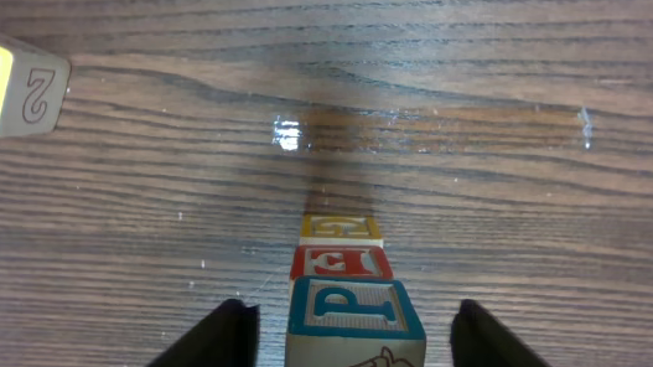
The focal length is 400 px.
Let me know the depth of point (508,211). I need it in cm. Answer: 17.0 cm.
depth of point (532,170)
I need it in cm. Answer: 16.6 cm.
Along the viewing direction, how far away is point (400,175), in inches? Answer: 6.6 in.
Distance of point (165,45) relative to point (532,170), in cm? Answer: 15.7 cm.
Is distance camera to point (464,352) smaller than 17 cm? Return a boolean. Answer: True
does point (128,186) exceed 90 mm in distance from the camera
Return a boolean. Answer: True
